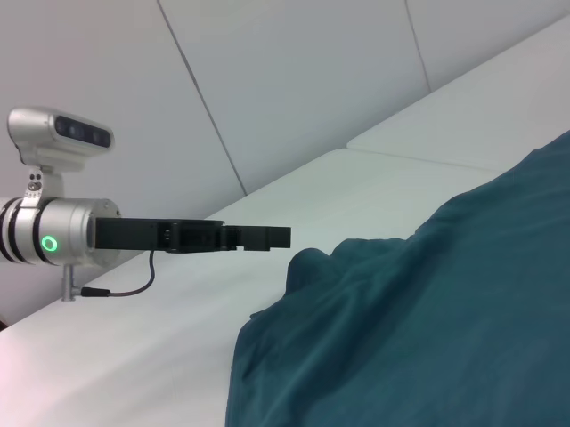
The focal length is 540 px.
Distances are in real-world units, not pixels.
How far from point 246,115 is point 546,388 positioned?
64.2 cm

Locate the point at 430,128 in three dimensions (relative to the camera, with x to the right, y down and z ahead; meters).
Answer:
(0.205, -0.128, 0.791)

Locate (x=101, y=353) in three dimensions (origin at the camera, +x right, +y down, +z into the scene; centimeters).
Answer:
(-19.7, 14.5, 57.0)

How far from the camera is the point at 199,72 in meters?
0.815

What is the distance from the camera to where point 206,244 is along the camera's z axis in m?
0.438

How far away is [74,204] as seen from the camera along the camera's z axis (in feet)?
1.374

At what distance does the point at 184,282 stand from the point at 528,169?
1.326 ft

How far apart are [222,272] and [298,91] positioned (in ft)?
1.245

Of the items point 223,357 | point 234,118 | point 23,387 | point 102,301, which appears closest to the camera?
point 223,357

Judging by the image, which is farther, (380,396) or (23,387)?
(23,387)

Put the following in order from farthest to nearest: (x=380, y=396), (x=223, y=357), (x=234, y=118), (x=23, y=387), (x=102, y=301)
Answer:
(x=234, y=118), (x=102, y=301), (x=23, y=387), (x=223, y=357), (x=380, y=396)

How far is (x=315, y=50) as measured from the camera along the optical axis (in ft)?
2.873

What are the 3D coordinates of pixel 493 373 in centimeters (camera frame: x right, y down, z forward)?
(12.6, 9.8, 33.8)

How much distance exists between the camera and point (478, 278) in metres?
0.427

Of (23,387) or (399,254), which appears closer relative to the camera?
(399,254)

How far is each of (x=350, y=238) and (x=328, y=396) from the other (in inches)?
8.65

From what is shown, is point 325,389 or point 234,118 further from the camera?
point 234,118

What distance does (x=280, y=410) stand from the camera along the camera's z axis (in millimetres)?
375

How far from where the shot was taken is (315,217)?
26.39 inches

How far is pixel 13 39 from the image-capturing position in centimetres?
70.8

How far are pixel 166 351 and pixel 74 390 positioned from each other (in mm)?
96

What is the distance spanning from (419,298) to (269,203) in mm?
386

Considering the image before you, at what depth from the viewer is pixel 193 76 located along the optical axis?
814 mm
